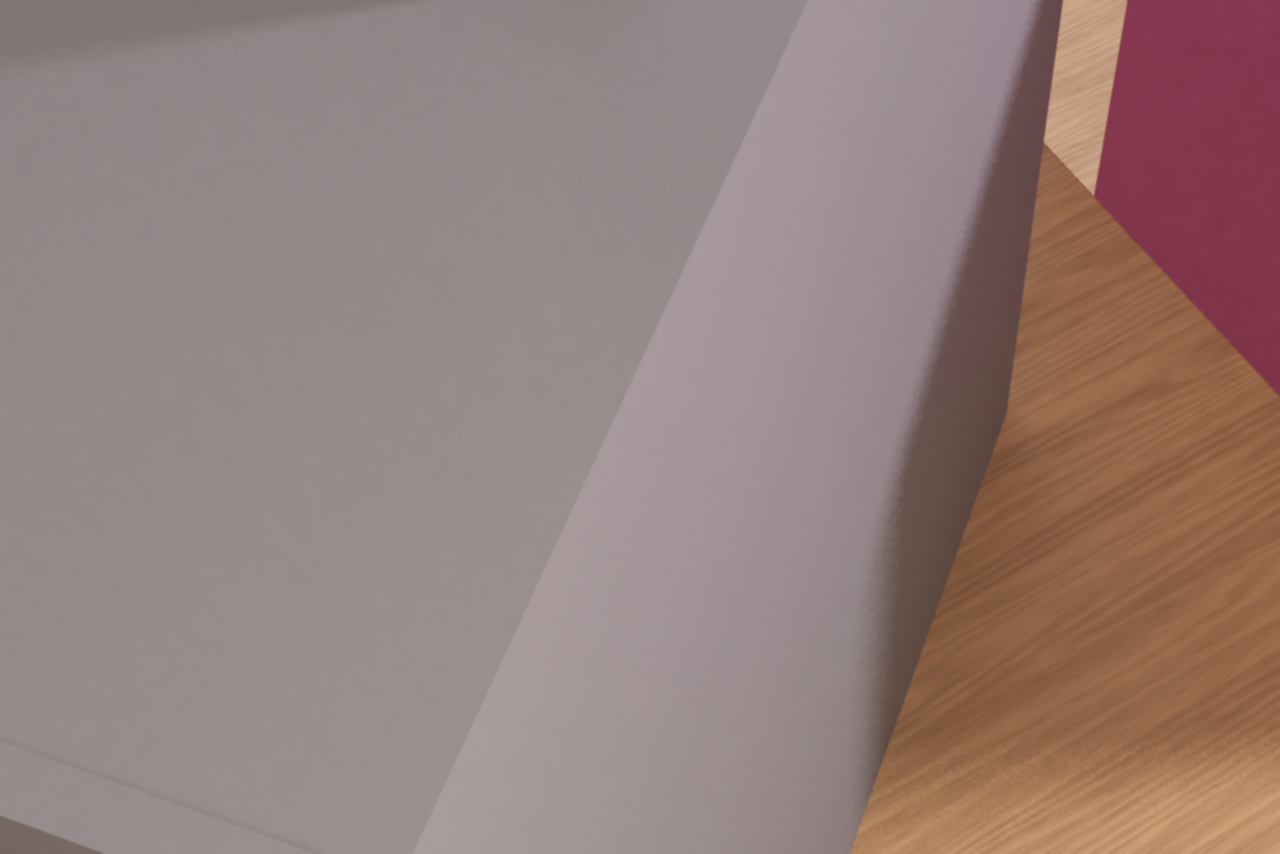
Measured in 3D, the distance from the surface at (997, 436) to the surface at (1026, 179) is 7.8 in.
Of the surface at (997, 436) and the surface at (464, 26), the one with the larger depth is the surface at (997, 436).
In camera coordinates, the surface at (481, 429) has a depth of 15.1 in.
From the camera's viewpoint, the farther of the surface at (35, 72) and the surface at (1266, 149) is the surface at (1266, 149).
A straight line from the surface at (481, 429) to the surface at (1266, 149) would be 36.3 in long.
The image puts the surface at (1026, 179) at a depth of 33.7 in.
